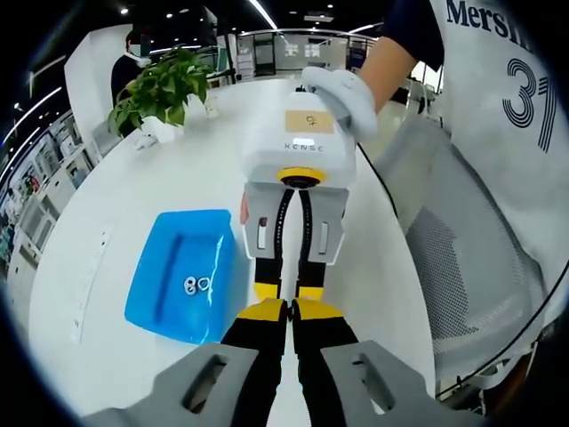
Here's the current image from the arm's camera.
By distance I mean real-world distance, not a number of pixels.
> Distance from point 396,119 to point 184,107? Don't use digits.
Three thousand seven hundred fifty-seven millimetres.
> Depth estimate for point 199,160, please. Don't use digits.
Four hundred thirty-five millimetres.
> I'm trying to tell which is farther from the camera, point 396,119 or point 177,293.
Point 396,119.
> Distance between point 177,293 and point 164,105 please
Don't use digits.
Five hundred thirty-six millimetres.
> Looking at this photo, what's the depth of point 208,165? Don't use digits.
Four hundred thirteen millimetres.
> I want to know how far point 199,160 is from point 208,165. Don't use digits.
Forty-nine millimetres.
> which one is more distant point 184,107 or point 323,93
Point 184,107.
> From this vantage point, how far off is point 164,105? Don't use digits.
Four hundred nine millimetres.
